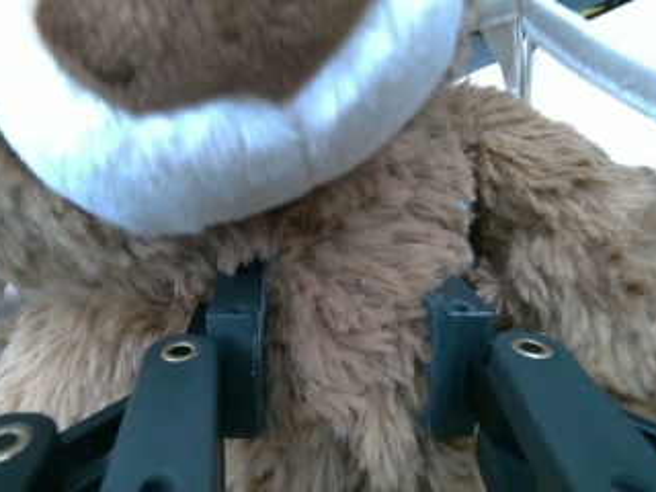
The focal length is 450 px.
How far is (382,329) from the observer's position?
3.29 inches

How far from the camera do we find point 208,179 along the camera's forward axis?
0.09 meters

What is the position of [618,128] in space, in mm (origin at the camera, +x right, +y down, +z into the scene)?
(223, -91, 363)

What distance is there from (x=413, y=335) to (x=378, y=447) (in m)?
0.02

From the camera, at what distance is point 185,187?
8.4 cm

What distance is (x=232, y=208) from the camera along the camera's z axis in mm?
94

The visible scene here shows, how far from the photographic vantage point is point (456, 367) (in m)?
0.08

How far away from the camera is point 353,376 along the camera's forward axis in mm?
82

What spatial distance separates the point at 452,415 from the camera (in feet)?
0.27

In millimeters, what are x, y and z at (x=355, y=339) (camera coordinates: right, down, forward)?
(5, 17, 83)

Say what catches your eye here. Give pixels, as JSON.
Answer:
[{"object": "teddy bear", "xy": [349, 308]}]

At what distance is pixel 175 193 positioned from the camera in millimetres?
82
